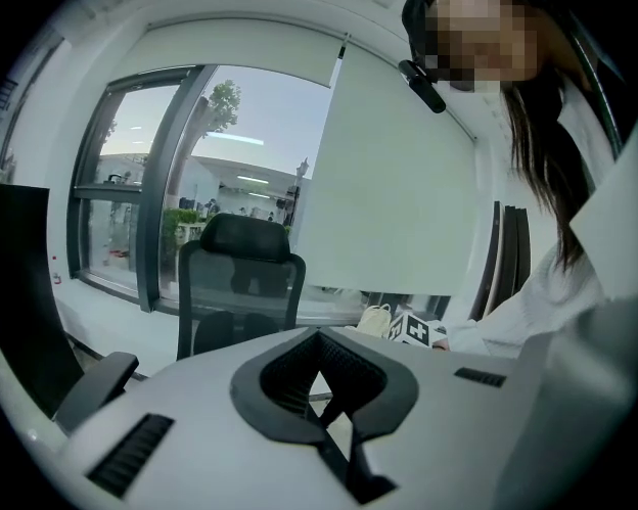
Operator: From the camera, how far is the surface at (376, 247)? In millimetres, please.
Robot: It's about 895 millimetres away.
Operator: Quick one: the surface at (343, 310) nearer the lens than the surface at (204, 336)? Return a boolean.
Robot: false
Operator: Is the surface at (268, 266) farther from the camera than the surface at (314, 173), or is it the other way around?
Robot: Looks like the surface at (314, 173).
